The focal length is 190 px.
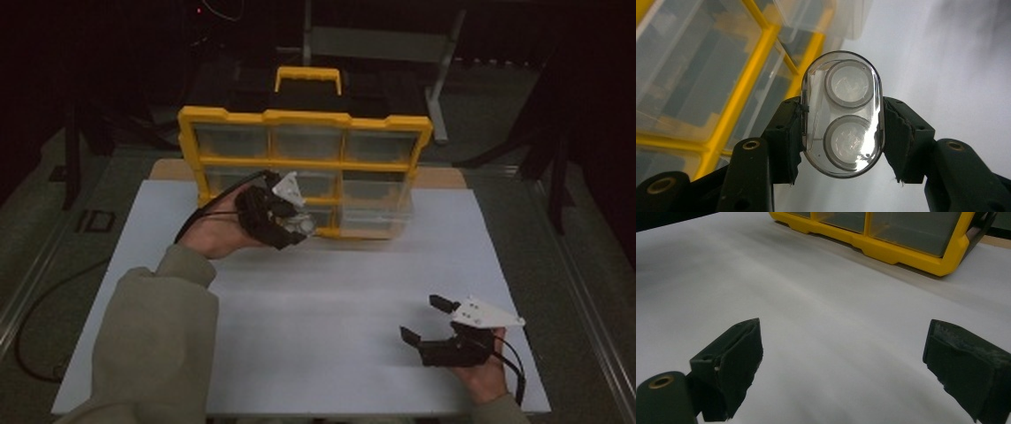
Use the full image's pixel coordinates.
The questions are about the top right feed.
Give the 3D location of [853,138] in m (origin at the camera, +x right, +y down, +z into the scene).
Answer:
(0.012, 0.013, 0.081)

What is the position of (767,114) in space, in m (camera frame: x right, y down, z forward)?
(-0.069, 0.010, 0.234)

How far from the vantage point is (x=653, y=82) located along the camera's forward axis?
106 mm

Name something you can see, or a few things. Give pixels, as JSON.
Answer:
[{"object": "small clear oval container", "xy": [841, 113]}]

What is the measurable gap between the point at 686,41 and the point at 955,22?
0.337 m

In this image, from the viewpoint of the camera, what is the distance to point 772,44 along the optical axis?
0.624 feet

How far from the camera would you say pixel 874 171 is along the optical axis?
0.238 metres

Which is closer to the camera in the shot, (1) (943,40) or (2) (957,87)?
(2) (957,87)

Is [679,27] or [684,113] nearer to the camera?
[679,27]

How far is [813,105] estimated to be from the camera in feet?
0.281

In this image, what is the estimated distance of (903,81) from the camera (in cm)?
26.8

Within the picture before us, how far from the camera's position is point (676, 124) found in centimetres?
13.0

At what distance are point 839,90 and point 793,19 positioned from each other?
0.390 feet

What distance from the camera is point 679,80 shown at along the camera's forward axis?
0.124 metres

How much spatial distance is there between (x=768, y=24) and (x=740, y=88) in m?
0.068

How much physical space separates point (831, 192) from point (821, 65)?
196 mm

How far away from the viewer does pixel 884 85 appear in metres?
0.271

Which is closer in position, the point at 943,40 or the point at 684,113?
the point at 684,113
